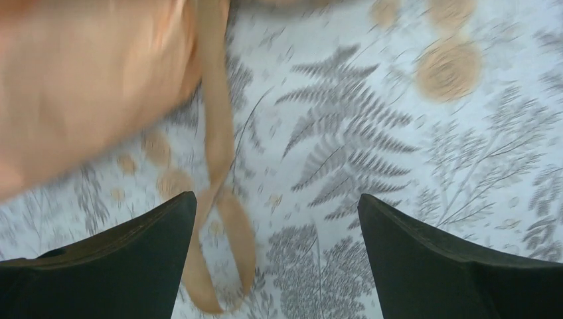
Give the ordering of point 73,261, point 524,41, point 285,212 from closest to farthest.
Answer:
point 73,261
point 524,41
point 285,212

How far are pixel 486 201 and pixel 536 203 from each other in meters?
0.031

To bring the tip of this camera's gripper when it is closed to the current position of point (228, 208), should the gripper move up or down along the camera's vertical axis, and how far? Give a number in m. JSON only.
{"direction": "down", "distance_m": 0.022}

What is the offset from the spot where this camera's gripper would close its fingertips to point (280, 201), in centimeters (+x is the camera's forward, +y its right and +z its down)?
(9.5, 0.0, 1.5)

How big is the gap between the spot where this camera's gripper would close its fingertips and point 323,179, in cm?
8.8

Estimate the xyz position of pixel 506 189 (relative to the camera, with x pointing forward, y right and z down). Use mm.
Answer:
(202, 160, 19)

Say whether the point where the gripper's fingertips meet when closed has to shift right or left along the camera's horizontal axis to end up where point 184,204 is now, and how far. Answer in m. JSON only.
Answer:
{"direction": "left", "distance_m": 0.043}

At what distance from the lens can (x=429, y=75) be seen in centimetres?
19.2

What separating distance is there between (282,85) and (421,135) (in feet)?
0.354

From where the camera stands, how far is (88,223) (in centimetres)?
30.2

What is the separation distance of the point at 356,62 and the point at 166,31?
126 millimetres

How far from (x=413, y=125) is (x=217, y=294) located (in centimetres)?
24.3

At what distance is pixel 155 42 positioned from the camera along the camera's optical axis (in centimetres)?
16.9

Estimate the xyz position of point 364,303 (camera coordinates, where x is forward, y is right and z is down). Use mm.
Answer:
(254, 73, 126)

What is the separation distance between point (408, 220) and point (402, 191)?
4.76 inches

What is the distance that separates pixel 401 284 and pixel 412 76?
0.148m

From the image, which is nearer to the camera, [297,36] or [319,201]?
[297,36]

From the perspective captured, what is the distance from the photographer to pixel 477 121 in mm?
194

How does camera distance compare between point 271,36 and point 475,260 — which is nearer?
point 475,260

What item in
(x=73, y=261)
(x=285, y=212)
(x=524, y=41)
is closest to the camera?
(x=73, y=261)

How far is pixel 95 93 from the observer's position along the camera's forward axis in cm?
16.3

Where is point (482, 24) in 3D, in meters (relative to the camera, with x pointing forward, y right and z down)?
(0.178, 0.126, -0.087)

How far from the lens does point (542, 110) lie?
0.184 meters

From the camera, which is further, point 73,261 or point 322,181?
point 322,181

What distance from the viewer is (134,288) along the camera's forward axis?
0.086 meters

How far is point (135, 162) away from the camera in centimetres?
26.6

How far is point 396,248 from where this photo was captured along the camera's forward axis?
3.99 inches
